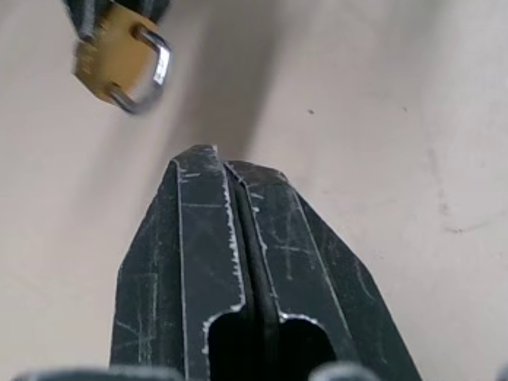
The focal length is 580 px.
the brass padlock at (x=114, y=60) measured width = 2 cm
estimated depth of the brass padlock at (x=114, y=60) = 15 cm
